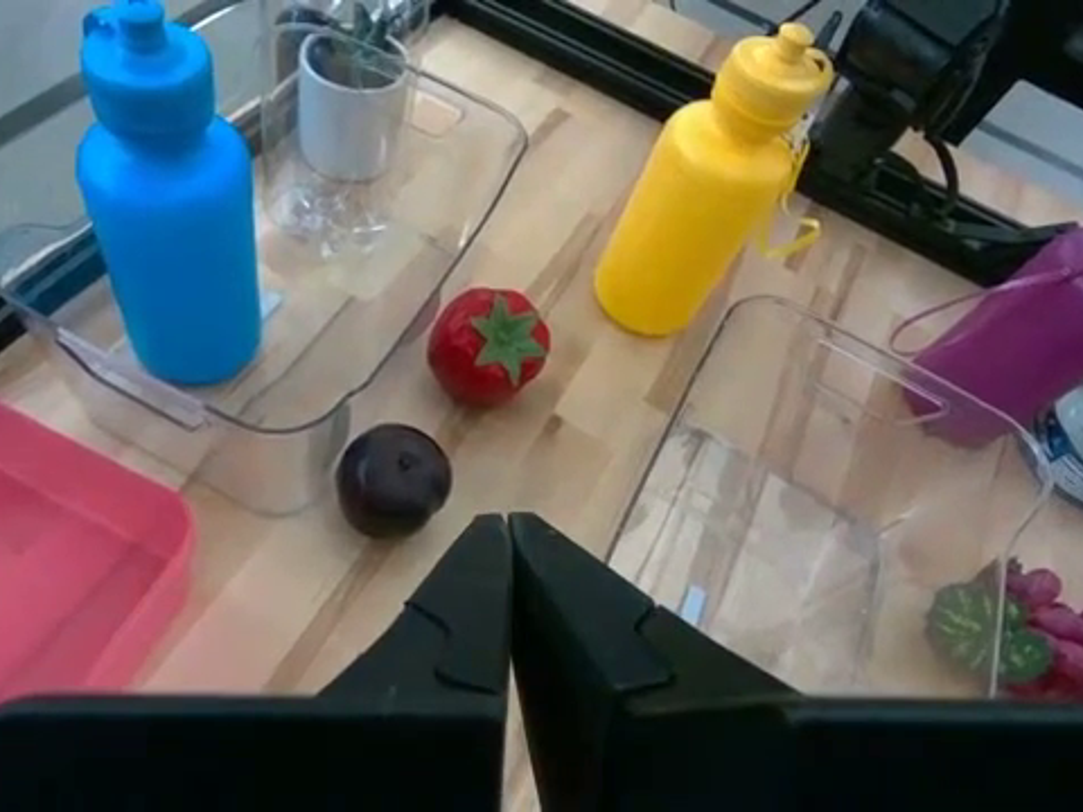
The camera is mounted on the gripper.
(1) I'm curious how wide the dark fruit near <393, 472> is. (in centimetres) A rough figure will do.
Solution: 5
